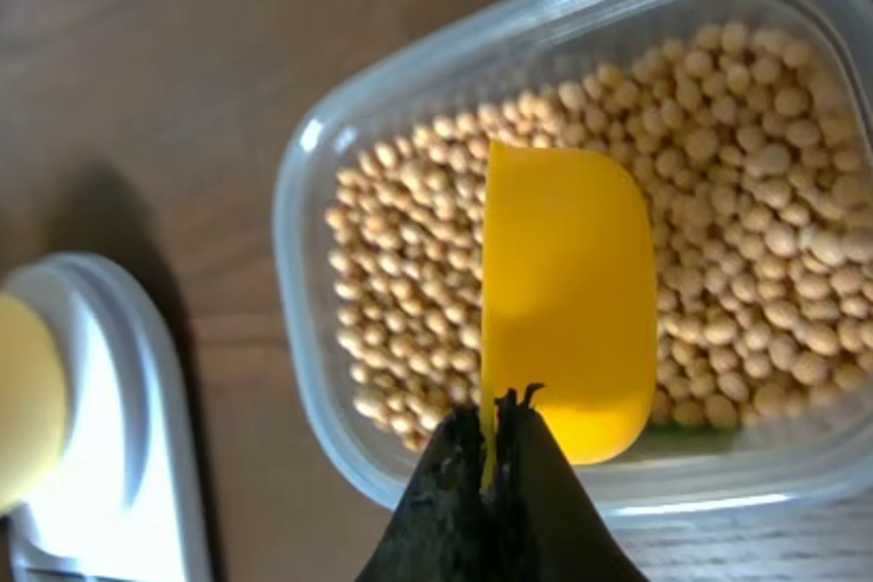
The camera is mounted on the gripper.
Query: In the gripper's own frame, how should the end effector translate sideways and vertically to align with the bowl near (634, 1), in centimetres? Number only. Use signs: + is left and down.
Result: [-3.7, -5.1]
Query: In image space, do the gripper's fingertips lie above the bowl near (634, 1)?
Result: no
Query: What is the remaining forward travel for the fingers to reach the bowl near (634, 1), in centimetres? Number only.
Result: 9.0
